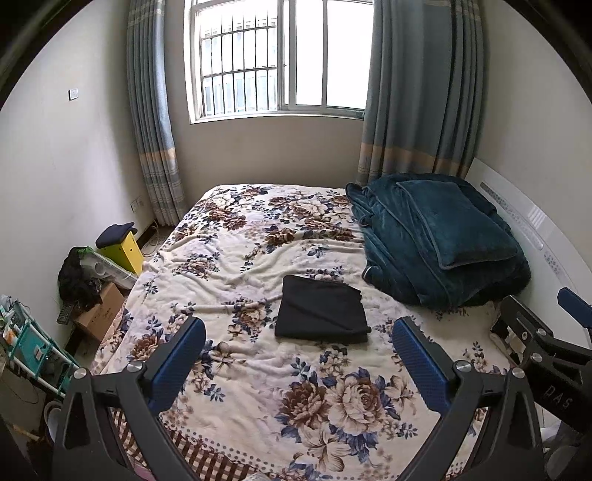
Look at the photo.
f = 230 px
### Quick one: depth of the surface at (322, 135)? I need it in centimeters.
about 150.8 cm

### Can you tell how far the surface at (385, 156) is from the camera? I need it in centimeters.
about 142.6 cm

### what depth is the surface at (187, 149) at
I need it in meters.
about 1.623 m

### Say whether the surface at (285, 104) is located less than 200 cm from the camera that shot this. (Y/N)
Y

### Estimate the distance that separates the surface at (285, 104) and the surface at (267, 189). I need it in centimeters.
about 72.5 cm

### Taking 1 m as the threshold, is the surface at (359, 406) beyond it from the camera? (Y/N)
N

